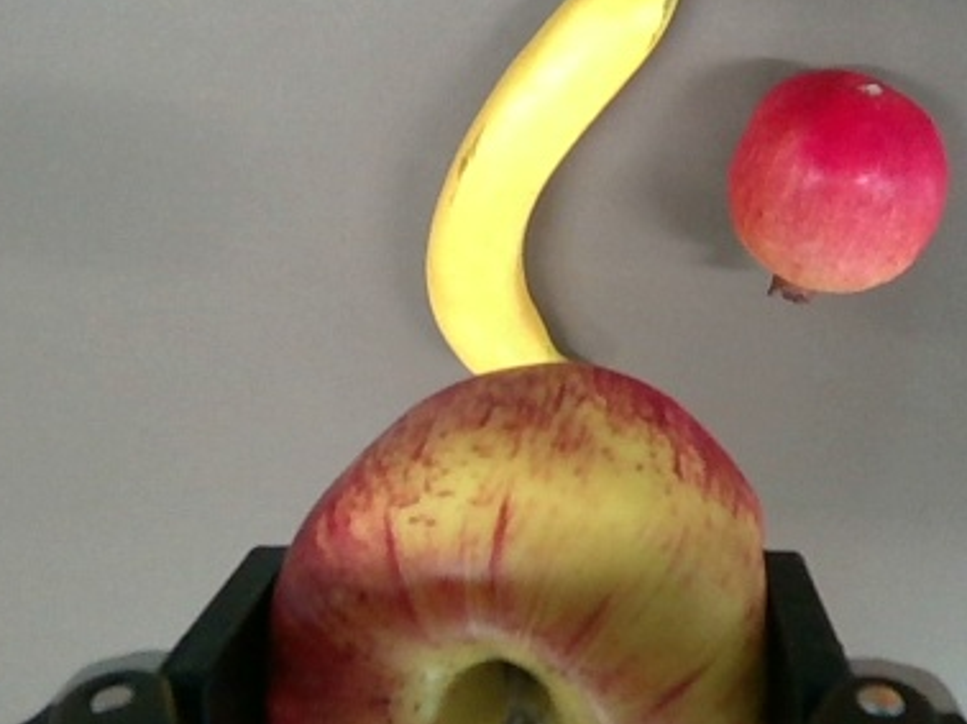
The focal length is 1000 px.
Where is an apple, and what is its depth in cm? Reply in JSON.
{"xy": [518, 605], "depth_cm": 11.9}
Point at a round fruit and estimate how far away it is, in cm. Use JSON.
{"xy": [837, 182], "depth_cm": 33.0}
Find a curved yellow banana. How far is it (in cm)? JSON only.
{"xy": [597, 39], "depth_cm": 34.8}
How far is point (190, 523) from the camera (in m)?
0.483
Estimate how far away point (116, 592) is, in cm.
50.2
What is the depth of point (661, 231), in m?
0.414
